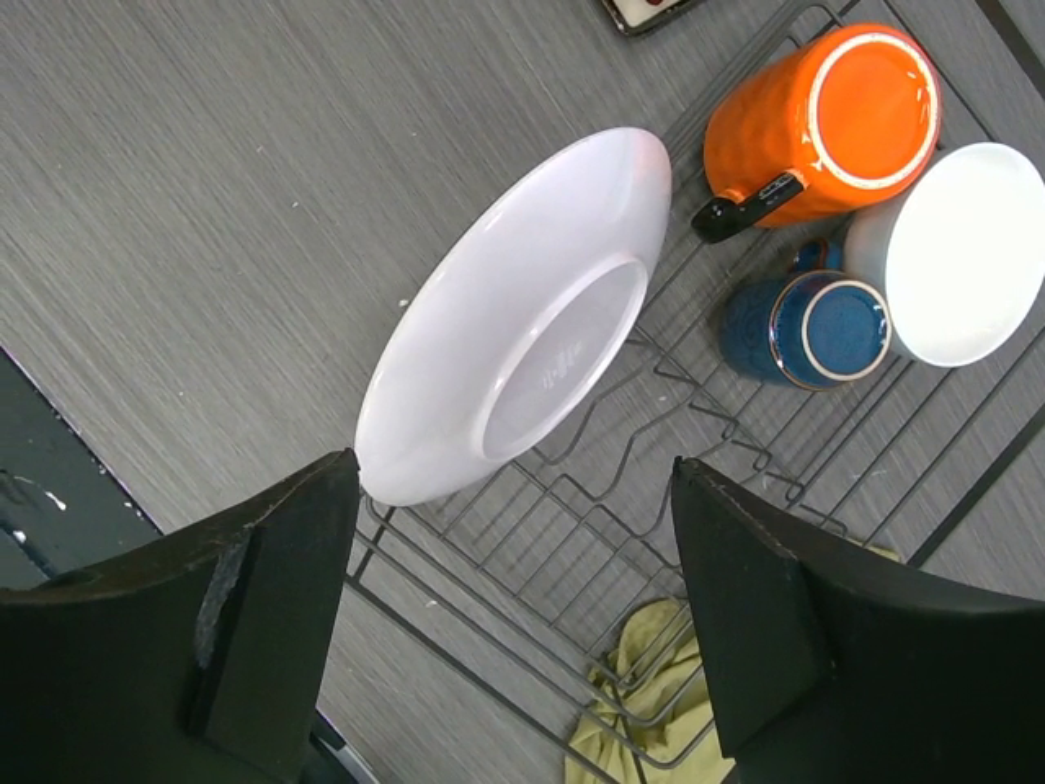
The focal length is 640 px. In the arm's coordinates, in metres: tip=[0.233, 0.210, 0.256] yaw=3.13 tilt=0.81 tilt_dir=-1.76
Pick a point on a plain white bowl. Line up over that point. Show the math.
Plain white bowl: pixel (524, 314)
Going straight down, the gripper lands at: (472, 419)
Offset right in the picture ≈ 0.018 m
Offset up in the picture ≈ 0.039 m
Picture right, in the arm's axes = (cos(yaw), sin(yaw)) = (cos(3.13), sin(3.13)) = (-1.000, 0.012)
Picture up, in the arm's axes = (-sin(yaw), cos(yaw)) = (-0.012, -1.000)
Move = offset right × picture right + offset up × picture up = 0.018 × (-1.000, 0.012) + 0.039 × (-0.012, -1.000) = (-0.018, -0.039) m
New position = tip + move = (0.233, 0.210) + (-0.018, -0.039) = (0.215, 0.171) m
Distance to move = √((-0.018)² + (-0.039)²) = 0.043 m
Lined up already (within 0.02 m)? 0.043 ≥ 0.02, so no
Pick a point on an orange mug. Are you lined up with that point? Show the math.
Orange mug: pixel (828, 131)
Going straight down, the gripper lands at: (472, 419)
Offset right in the picture ≈ 0.170 m
Offset up in the picture ≈ 0.128 m
Picture right, in the arm's axes = (cos(yaw), sin(yaw)) = (cos(3.13), sin(3.13)) = (-1.000, 0.012)
Picture up, in the arm's axes = (-sin(yaw), cos(yaw)) = (-0.012, -1.000)
Move = offset right × picture right + offset up × picture up = 0.170 × (-1.000, 0.012) + 0.128 × (-0.012, -1.000) = (-0.172, -0.126) m
New position = tip + move = (0.233, 0.210) + (-0.172, -0.126) = (0.061, 0.084) m
Distance to move = √((-0.172)² + (-0.126)²) = 0.213 m
Lined up (within 0.02 m)? 0.213 ≥ 0.02, so no
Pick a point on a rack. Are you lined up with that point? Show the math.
Rack: pixel (557, 547)
Going straight down, the gripper lands at: (472, 419)
Offset right in the picture ≈ 0.067 m
Offset up in the picture ≈ -0.099 m
Picture right, in the arm's axes = (cos(yaw), sin(yaw)) = (cos(3.13), sin(3.13)) = (-1.000, 0.012)
Picture up, in the arm's axes = (-sin(yaw), cos(yaw)) = (-0.012, -1.000)
Move = offset right × picture right + offset up × picture up = 0.067 × (-1.000, 0.012) + (-0.099) × (-0.012, -1.000) = (-0.066, 0.100) m
New position = tip + move = (0.233, 0.210) + (-0.066, 0.100) = (0.167, 0.310) m
Distance to move = √((-0.066)² + 0.100²) = 0.120 m
Lined up (within 0.02 m)? 0.120 ≥ 0.02, so no
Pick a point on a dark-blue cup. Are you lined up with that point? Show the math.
Dark-blue cup: pixel (810, 330)
Going straight down, the gripper lands at: (472, 419)
Offset right in the picture ≈ 0.171 m
Offset up in the picture ≈ 0.036 m
Picture right, in the arm's axes = (cos(yaw), sin(yaw)) = (cos(3.13), sin(3.13)) = (-1.000, 0.012)
Picture up, in the arm's axes = (-sin(yaw), cos(yaw)) = (-0.012, -1.000)
Move = offset right × picture right + offset up × picture up = 0.171 × (-1.000, 0.012) + 0.036 × (-0.012, -1.000) = (-0.171, -0.034) m
New position = tip + move = (0.233, 0.210) + (-0.171, -0.034) = (0.062, 0.176) m
Distance to move = √((-0.171)² + (-0.034)²) = 0.174 m
Lined up (within 0.02 m)? 0.174 ≥ 0.02, so no
